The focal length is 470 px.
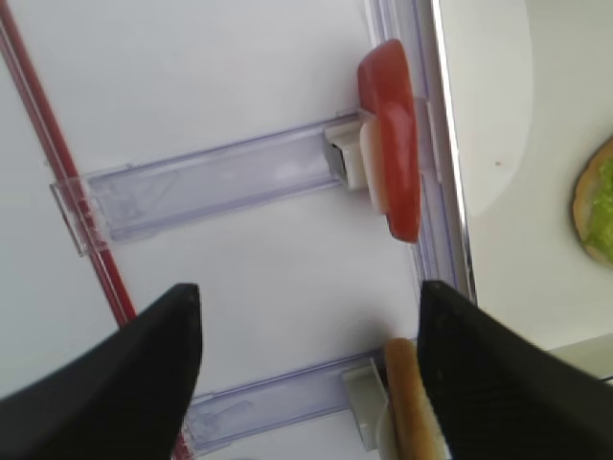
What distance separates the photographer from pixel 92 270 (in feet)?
0.808

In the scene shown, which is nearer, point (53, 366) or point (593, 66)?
point (593, 66)

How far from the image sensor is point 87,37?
8.32 inches

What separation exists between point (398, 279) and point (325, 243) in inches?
1.91

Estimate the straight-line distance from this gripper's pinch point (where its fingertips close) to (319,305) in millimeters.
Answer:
148

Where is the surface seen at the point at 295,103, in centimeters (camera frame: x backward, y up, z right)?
(-23.0, 5.1, -0.6)

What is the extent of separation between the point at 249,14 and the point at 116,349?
0.173 m

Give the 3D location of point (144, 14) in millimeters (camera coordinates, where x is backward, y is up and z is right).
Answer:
(-211, 86, -73)

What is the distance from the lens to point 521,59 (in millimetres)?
233

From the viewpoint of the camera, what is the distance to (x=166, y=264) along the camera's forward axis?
0.250 meters

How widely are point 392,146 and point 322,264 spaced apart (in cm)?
10.4

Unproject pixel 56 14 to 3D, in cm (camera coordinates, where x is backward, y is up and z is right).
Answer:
(-20.7, 8.4, -11.0)

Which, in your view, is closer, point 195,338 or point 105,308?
point 195,338

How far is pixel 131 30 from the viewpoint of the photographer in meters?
0.212

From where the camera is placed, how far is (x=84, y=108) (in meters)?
0.221

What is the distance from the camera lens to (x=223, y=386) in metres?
0.277

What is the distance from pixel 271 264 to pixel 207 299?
1.60 inches

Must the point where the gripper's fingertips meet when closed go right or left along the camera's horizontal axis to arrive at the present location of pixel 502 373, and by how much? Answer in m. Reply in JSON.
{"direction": "right", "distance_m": 0.030}

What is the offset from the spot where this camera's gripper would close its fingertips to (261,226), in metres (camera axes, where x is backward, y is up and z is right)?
(-0.127, 0.018, -0.026)

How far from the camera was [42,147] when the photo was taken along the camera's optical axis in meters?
0.224

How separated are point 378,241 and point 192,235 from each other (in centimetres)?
10.0

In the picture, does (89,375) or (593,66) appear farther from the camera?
(593,66)

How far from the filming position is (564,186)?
25.7 cm

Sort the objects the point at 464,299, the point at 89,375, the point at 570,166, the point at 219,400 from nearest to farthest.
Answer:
the point at 89,375 < the point at 464,299 < the point at 570,166 < the point at 219,400

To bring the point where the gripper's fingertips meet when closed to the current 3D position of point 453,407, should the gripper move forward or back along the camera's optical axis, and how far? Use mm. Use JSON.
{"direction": "back", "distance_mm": 23}

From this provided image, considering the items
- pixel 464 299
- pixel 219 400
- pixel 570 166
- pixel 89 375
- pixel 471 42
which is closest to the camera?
pixel 89 375

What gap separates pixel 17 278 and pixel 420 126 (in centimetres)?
21.9
